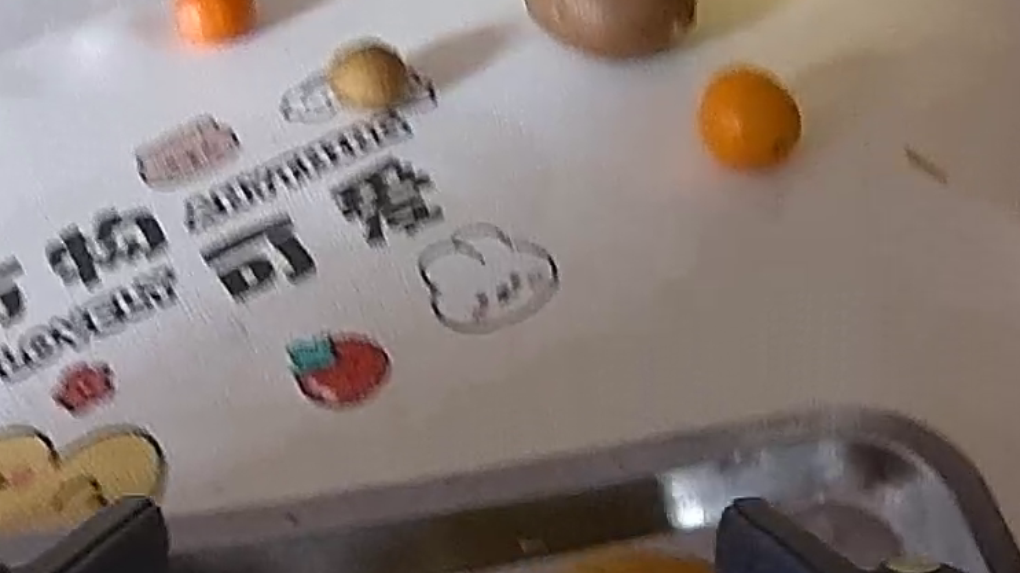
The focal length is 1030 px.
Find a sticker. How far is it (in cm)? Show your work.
Position in the image: (487, 278)
Opposite edges: (431, 296), (549, 255)
Size in pixels = sqrt((549 - 431)^2 + (296 - 255)^2) = 125 px
Real size ≈ 3.9 cm
Depth = focal length * real size / size in pixels = 1030 * 3.9 / 125 = 32.1 cm
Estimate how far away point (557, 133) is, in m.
0.359
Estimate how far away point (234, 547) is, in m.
0.237
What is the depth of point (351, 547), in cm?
23.8
